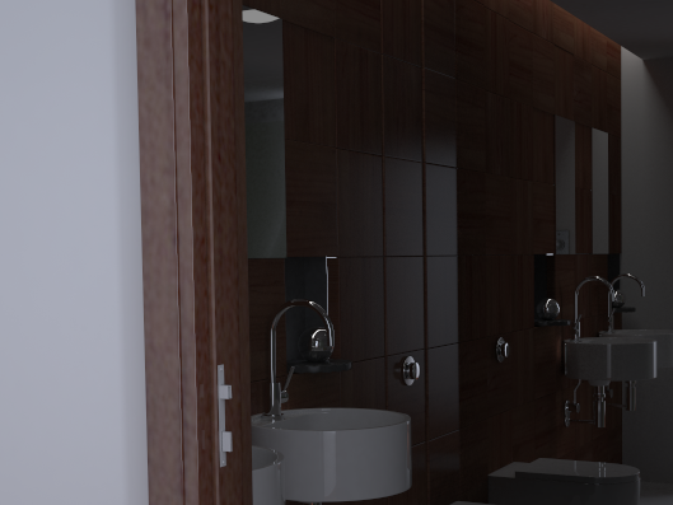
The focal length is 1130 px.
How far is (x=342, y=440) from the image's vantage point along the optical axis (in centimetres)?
260

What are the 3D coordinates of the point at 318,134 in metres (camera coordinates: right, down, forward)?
(-0.05, -0.33, 3.23)

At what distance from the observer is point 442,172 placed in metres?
4.02

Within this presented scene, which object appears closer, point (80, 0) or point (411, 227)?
point (80, 0)

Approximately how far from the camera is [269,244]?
9.72 ft

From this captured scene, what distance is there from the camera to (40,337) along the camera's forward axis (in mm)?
1645

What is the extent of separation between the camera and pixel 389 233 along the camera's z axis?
3.64 m

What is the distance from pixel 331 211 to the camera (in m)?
3.29

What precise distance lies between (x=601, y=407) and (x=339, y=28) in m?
1.59

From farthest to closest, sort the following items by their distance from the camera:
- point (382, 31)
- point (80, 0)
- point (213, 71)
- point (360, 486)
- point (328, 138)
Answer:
point (382, 31) > point (328, 138) > point (360, 486) > point (80, 0) > point (213, 71)

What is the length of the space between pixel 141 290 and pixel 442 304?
2529 mm

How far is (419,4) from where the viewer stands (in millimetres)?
3876

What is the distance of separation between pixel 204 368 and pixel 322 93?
1.89 m

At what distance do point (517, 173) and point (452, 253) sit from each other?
36 cm

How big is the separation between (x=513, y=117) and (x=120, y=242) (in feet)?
8.81

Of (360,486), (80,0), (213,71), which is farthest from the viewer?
(360,486)

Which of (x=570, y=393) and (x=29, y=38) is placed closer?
(x=29, y=38)

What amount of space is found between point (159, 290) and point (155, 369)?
105 mm

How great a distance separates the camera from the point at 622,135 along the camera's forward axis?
3.88 metres

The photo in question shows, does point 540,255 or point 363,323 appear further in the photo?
point 540,255

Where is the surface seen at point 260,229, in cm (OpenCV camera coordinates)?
(-20, -6, 292)

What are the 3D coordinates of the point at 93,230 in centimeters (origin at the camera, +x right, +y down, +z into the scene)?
(-35, -3, 160)

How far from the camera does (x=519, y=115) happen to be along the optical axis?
4043mm
